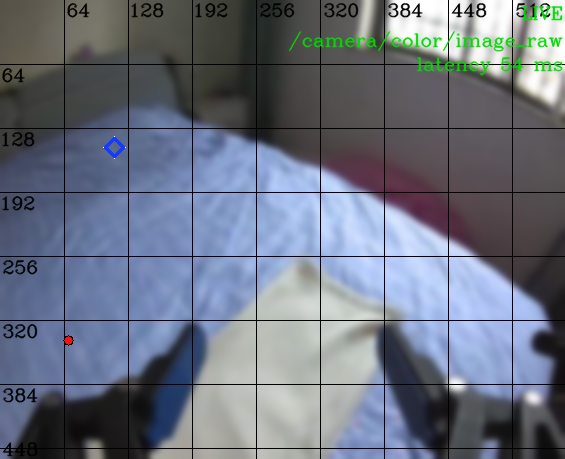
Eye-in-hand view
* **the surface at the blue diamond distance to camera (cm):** 97
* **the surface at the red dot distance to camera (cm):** 39
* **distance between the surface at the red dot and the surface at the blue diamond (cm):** 82
